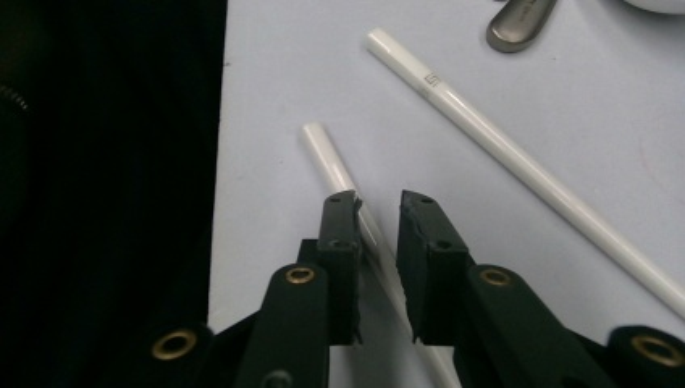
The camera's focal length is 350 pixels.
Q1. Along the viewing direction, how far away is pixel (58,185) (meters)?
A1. 0.163 m.

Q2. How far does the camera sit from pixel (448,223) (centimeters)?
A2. 7.6 cm from the camera.

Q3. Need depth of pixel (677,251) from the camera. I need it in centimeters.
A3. Pixel (677,251) sits about 11.1 cm away.

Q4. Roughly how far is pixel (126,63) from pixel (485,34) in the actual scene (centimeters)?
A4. My estimate is 19.2 cm.

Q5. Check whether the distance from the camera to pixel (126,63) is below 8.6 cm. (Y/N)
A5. N

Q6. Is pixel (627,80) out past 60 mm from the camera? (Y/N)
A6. Y

